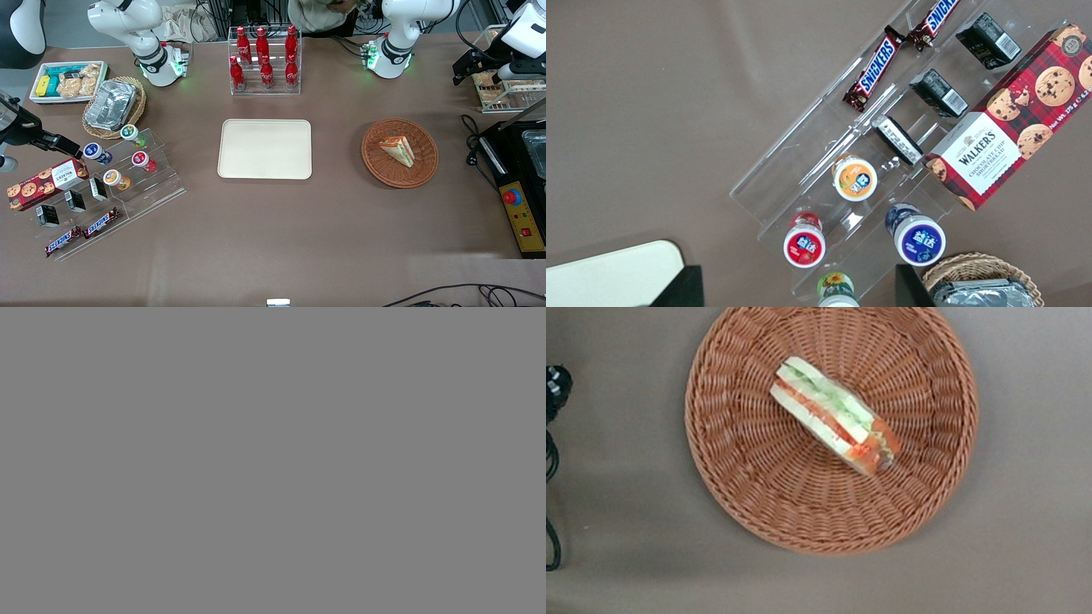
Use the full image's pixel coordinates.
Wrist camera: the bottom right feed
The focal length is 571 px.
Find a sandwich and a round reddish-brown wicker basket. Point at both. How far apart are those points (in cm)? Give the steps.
Sandwich: at (834, 414), depth ≈ 51.9 cm
Round reddish-brown wicker basket: at (743, 460), depth ≈ 62.0 cm
Offset across the image ≈ 11.1 cm
Depth offset = 62.0 - 51.9 = 10.1 cm
Straight-line distance = sqrt(offset across the image^2 + depth offset^2) = sqrt(11.1^2 + 10.1^2) = 15.0 cm
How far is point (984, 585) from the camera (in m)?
0.669
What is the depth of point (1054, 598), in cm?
67.4
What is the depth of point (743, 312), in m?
0.559
